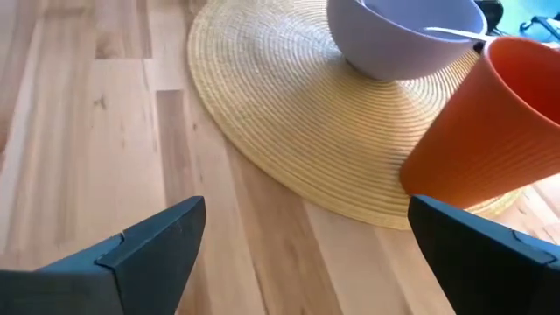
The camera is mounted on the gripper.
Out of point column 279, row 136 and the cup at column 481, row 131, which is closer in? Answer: cup at column 481, row 131
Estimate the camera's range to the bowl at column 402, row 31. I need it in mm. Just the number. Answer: 214
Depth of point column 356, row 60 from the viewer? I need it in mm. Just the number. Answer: 264
